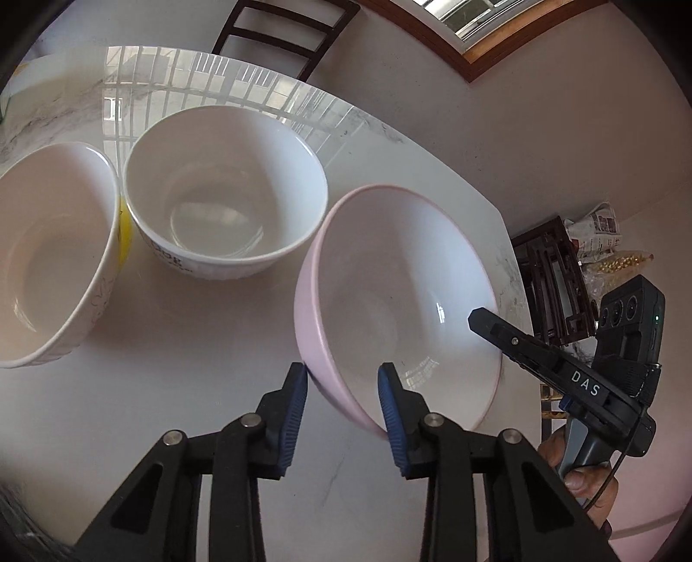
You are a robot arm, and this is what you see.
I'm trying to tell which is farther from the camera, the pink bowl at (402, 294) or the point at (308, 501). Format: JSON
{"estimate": "pink bowl at (402, 294)"}
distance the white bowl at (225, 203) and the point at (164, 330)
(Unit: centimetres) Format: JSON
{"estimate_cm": 10.2}
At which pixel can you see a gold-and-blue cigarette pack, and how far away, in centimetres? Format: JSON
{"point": null, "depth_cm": null}
